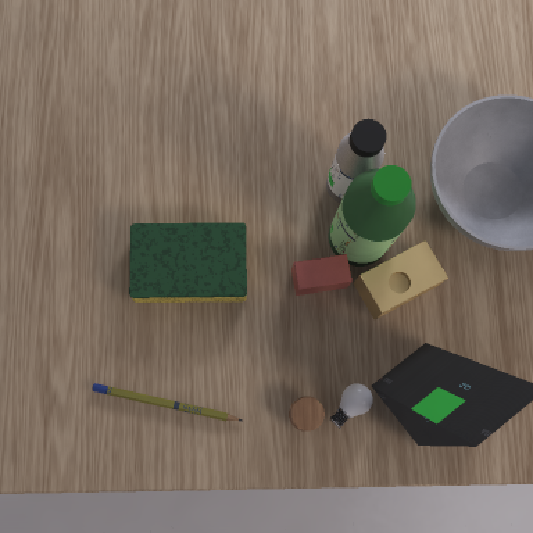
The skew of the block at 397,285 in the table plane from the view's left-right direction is 29°.
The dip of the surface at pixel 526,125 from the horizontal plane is 56°.
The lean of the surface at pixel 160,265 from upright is 90°.
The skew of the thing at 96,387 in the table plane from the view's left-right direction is 12°.
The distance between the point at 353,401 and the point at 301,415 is 4.9 centimeters.
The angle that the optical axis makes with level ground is 77°.
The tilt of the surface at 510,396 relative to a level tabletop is 68°.
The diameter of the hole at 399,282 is 2.1 centimeters.
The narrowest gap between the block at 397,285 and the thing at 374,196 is 0.8 centimeters.
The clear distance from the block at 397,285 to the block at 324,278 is 0.7 centimeters.
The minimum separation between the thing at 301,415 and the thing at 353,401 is 0.6 centimeters.
